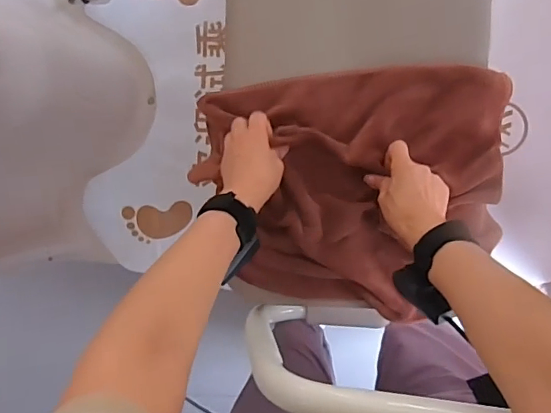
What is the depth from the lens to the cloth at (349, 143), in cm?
57.9
